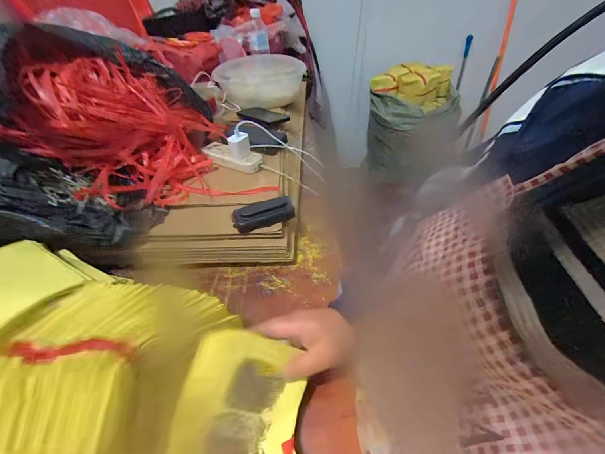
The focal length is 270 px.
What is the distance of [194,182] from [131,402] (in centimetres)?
41.2

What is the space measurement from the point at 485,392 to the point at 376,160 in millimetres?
1410

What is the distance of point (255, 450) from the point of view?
285 mm

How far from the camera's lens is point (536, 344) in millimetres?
131

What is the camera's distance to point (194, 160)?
1.932 ft

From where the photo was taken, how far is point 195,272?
501 millimetres

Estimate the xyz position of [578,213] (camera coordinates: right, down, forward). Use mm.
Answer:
(140, -7, 140)

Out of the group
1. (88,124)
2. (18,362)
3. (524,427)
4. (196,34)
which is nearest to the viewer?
(524,427)

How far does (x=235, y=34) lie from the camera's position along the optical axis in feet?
3.60

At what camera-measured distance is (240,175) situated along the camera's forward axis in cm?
59.6

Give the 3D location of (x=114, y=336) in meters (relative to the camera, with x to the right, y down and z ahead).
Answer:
(-0.200, 0.116, 0.291)

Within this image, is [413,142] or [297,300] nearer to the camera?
[297,300]

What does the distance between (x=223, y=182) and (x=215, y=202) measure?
0.351 ft

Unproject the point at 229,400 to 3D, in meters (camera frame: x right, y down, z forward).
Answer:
(-0.074, 0.174, 0.277)

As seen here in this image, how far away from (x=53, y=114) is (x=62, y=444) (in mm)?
474

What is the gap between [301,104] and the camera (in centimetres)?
102.4

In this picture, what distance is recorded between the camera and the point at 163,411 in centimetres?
25.4

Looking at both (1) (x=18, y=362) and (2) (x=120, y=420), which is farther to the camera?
(1) (x=18, y=362)

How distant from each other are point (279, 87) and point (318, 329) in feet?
2.59

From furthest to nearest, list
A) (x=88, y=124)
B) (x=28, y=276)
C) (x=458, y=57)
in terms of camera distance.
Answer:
(x=458, y=57), (x=88, y=124), (x=28, y=276)

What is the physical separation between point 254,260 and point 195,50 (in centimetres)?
83.7

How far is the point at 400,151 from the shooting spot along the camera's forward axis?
4.291 feet

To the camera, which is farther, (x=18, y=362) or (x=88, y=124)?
(x=88, y=124)
